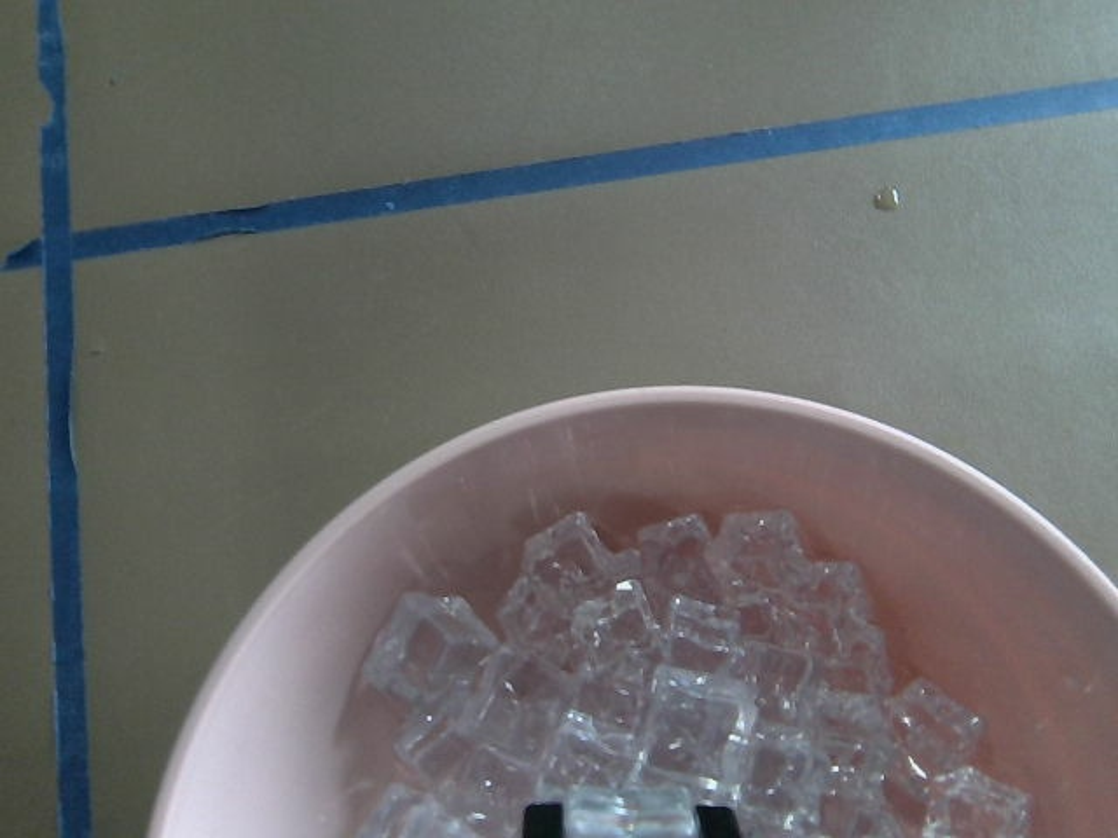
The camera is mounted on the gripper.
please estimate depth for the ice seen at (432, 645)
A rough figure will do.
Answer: Roughly 0.21 meters
